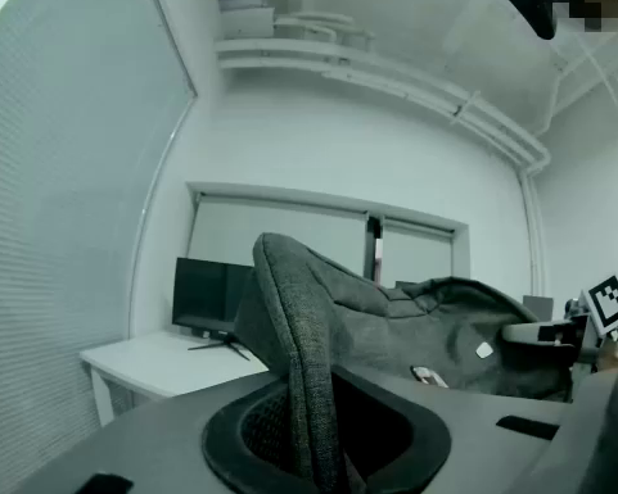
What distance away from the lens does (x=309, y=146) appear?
1375mm

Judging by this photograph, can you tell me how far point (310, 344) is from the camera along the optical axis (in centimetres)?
8.9

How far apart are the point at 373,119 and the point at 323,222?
104.3 centimetres

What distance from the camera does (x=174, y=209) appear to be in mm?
1147

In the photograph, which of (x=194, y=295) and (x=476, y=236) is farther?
(x=476, y=236)

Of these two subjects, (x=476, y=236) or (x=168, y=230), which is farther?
(x=476, y=236)

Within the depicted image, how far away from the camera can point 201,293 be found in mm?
909

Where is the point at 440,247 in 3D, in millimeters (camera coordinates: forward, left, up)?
(1488, -1129, 22)

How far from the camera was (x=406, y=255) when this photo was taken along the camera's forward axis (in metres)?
1.45

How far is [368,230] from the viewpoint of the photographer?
149.0 cm

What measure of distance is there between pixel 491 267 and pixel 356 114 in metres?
1.74

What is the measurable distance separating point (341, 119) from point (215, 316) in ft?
5.55

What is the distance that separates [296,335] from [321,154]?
1466 mm

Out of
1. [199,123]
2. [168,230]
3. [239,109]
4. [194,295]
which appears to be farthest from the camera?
[239,109]

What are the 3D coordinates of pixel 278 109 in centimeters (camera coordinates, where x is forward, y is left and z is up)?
(146.3, 25.8, 115.1)

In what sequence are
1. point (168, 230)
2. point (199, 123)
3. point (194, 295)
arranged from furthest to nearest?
point (199, 123) → point (168, 230) → point (194, 295)

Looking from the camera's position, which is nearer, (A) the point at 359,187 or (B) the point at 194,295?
(B) the point at 194,295

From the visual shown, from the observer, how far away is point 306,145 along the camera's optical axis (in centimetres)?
137.6

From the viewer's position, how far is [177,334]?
998 millimetres

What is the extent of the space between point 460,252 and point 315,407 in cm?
184.3

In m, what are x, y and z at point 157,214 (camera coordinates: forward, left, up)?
(0.996, 0.897, 0.211)

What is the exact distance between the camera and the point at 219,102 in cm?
143.6

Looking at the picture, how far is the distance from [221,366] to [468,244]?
1.88 meters
